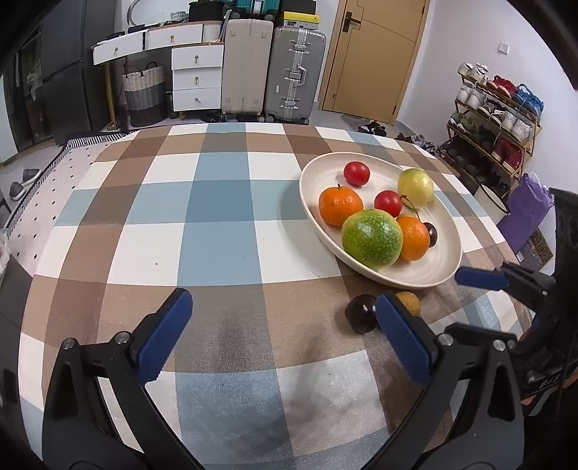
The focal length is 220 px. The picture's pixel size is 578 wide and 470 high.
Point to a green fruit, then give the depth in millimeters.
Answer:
(372, 239), 174 millimeters

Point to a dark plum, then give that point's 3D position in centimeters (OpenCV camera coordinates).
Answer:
(359,313), at (6.0, 6.8, 15.7)

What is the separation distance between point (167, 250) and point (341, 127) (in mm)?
2066

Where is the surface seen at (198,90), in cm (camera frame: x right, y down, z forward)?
(-60.7, -97.9, 130.0)

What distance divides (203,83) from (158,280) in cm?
159.8

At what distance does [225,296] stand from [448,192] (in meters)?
0.463

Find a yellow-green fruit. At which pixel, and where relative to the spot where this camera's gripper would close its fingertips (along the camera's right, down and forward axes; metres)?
(415, 187), offset (0.181, -0.088, 0.130)

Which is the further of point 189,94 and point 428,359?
point 189,94

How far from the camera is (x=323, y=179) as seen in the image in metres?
0.286

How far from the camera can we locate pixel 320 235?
199 mm

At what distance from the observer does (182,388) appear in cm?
11.5

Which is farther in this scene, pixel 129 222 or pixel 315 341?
pixel 129 222

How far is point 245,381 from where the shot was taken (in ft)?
0.422

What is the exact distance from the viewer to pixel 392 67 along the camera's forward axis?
193.8cm

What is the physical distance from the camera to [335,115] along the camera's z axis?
2138 mm

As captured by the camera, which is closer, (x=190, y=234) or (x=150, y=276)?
(x=150, y=276)

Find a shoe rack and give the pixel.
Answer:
(495, 119)

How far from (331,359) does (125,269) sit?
198 millimetres

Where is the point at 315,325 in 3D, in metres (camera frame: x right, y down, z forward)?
(0.027, 0.081, 0.167)

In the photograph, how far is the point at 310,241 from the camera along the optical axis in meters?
0.228

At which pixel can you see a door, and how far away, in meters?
(372,58), 1.840 meters

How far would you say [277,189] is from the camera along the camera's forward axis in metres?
0.278

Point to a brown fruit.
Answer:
(410, 302)
